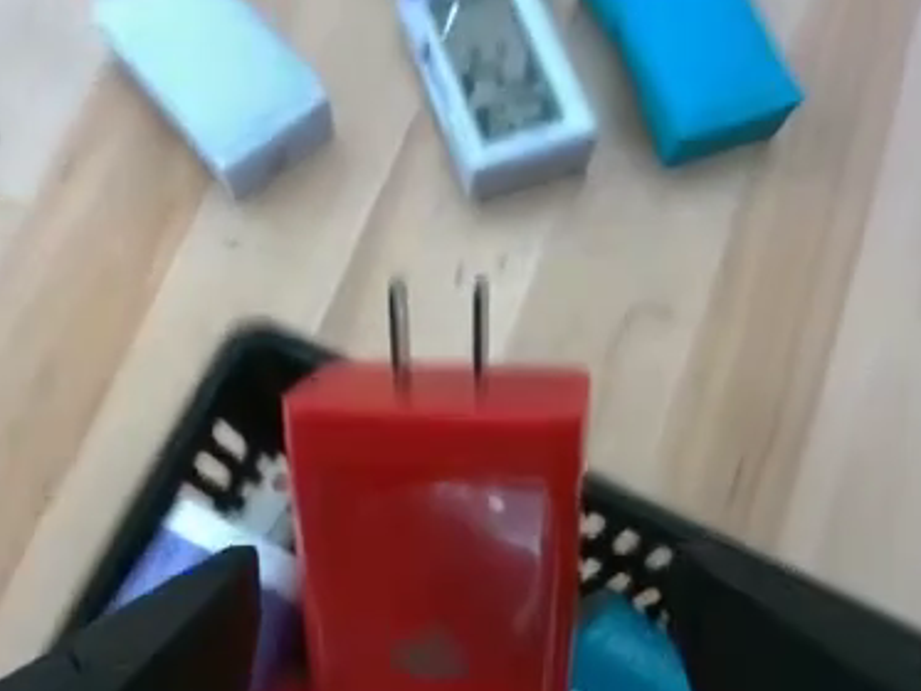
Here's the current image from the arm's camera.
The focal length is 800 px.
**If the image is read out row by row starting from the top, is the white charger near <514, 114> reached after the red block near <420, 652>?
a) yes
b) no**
b

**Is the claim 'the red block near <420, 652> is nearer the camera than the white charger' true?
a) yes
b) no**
a

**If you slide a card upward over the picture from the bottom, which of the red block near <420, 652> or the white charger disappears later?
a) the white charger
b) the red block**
a

